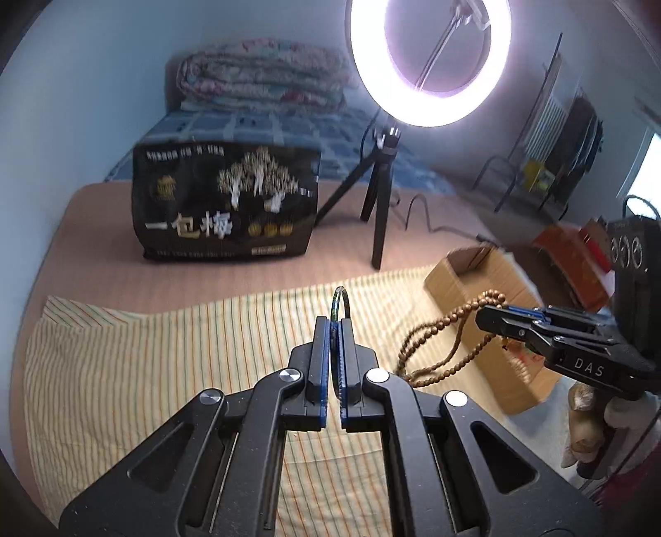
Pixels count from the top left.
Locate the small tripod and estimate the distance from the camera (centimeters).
378,198, 34.4 centimetres
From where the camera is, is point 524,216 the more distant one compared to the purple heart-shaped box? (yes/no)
no purple heart-shaped box visible
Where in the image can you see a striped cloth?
145,355
